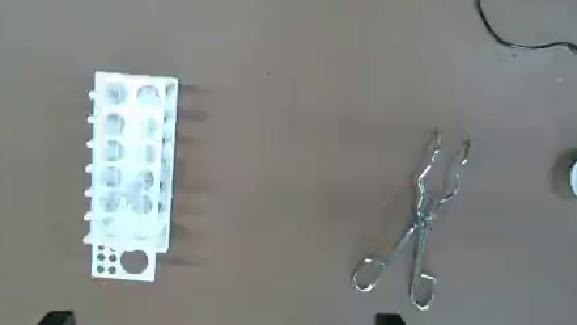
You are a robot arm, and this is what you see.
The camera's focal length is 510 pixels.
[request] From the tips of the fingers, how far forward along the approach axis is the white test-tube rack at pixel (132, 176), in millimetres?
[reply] 382 millimetres
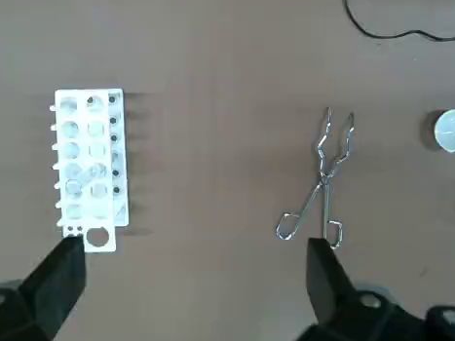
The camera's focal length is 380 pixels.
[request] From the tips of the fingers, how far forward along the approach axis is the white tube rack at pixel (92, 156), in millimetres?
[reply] 343 millimetres
